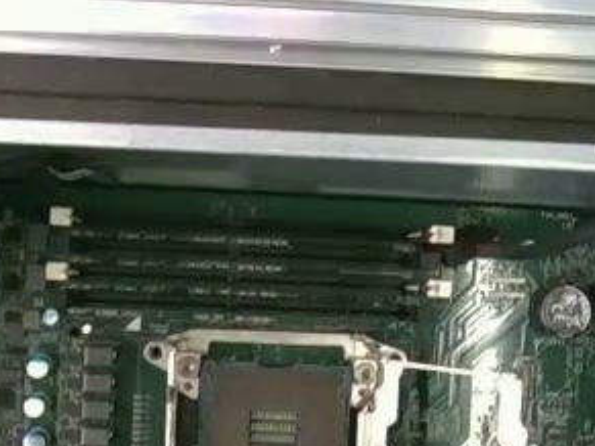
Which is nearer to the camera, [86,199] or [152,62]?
[152,62]

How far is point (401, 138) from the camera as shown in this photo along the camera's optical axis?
17.4cm

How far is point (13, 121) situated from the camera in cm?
16.7

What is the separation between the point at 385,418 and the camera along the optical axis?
307mm

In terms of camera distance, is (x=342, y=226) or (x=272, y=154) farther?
(x=342, y=226)

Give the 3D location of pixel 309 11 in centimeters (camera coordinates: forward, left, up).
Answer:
(35.0, -0.5, 8.8)

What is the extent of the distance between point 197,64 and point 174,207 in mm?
149

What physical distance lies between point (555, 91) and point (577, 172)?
19mm

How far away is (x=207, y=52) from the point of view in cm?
34.4

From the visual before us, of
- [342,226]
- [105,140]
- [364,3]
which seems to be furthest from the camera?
[364,3]

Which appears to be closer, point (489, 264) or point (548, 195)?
point (548, 195)

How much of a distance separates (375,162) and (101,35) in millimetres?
200

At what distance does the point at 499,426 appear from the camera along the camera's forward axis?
275mm

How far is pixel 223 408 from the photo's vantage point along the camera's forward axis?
12.19 inches

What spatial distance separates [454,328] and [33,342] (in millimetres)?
166

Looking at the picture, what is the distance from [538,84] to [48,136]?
4.09 inches

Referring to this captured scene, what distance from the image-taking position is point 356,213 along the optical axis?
1.052 ft

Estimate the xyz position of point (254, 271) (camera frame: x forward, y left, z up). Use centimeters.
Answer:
(31.6, 1.7, -1.9)

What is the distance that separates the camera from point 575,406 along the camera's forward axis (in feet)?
1.073

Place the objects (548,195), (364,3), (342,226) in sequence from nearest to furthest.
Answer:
(548,195) → (342,226) → (364,3)

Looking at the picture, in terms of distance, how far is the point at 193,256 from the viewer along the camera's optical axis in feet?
1.026

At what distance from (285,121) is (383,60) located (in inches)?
7.51

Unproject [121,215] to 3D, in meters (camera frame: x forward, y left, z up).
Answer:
(0.310, 0.068, 0.002)
